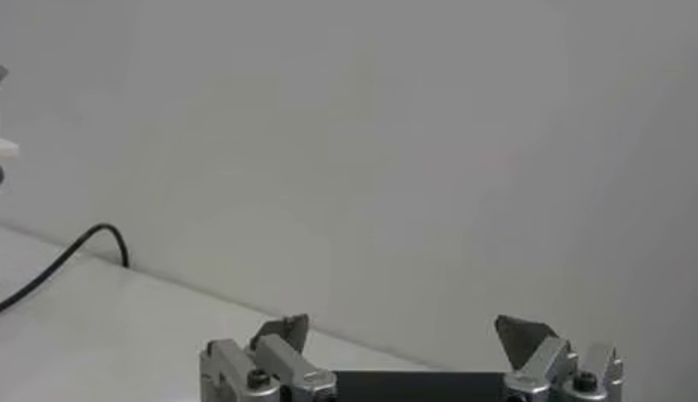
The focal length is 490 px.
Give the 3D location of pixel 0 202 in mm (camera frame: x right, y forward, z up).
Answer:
(-451, 667, -2)

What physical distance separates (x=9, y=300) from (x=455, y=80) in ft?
1.54

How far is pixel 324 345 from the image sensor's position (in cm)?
52.9

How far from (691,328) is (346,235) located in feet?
1.17

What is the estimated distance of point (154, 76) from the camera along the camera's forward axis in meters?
0.58

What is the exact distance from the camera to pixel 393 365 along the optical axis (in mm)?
516

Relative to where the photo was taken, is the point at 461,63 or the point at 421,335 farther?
the point at 421,335

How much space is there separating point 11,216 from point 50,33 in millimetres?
239

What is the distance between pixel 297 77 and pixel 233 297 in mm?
262

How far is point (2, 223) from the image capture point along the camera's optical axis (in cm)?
67.0

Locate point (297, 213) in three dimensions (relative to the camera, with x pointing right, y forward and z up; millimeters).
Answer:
(-56, 551, -13)

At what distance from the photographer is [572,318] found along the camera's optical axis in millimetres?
485

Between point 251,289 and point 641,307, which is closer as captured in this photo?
point 641,307

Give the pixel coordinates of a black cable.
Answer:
(53, 268)

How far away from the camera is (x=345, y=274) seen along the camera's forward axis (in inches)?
21.45

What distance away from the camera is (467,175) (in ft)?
1.62

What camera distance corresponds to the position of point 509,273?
0.50 metres

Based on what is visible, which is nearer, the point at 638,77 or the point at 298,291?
the point at 638,77
